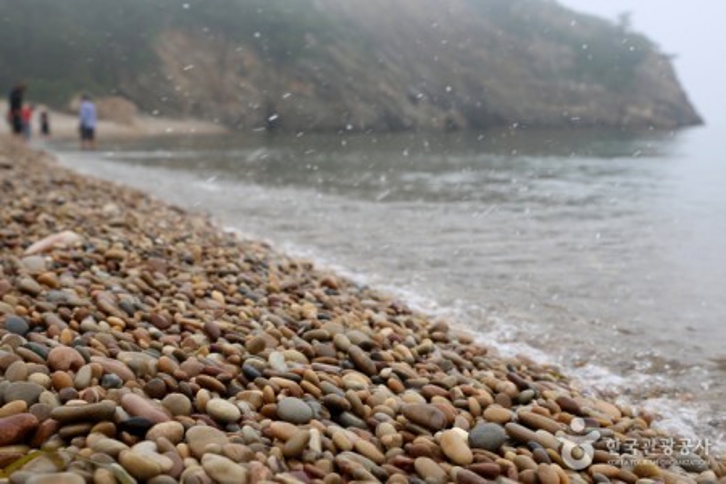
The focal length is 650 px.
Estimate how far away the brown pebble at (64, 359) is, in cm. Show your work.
Opposite edges: (46, 361), (85, 361)
Actual size ≈ 18.1 cm
Size in pixels = 85 − 46 = 39 px
Distance = focal length × actual size ÷ size in pixels = 650 × 18.1 ÷ 39 = 301.7 cm
